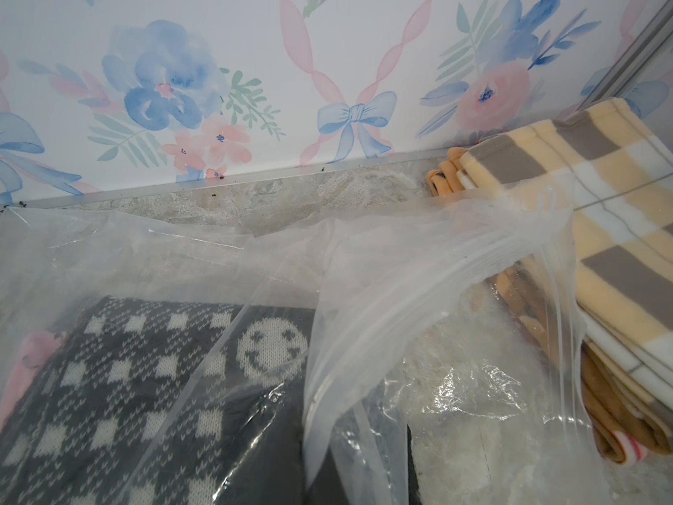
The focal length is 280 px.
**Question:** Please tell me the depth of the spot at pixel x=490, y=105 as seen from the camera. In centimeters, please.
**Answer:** The camera is 58.8 centimeters from the spot at pixel x=490, y=105.

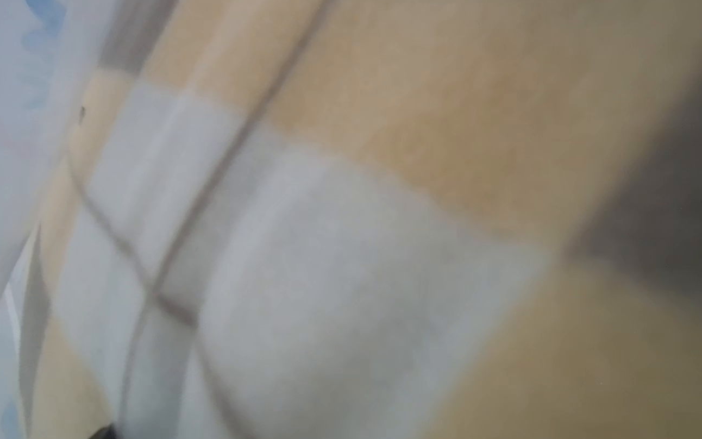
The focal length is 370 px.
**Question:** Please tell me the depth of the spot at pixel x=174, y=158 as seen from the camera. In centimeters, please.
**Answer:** The camera is 7.7 centimeters from the spot at pixel x=174, y=158.

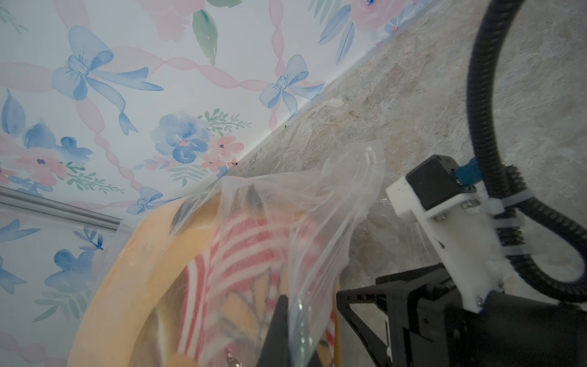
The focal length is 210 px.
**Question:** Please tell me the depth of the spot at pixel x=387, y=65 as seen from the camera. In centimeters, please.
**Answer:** The camera is 45.5 centimeters from the spot at pixel x=387, y=65.

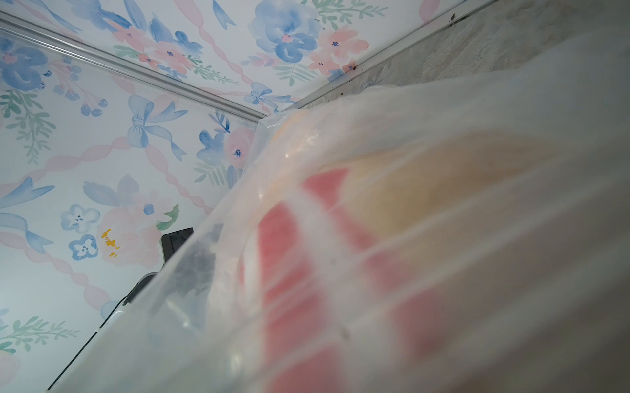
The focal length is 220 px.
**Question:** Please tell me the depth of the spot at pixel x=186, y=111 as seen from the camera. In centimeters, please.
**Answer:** The camera is 72.1 centimeters from the spot at pixel x=186, y=111.

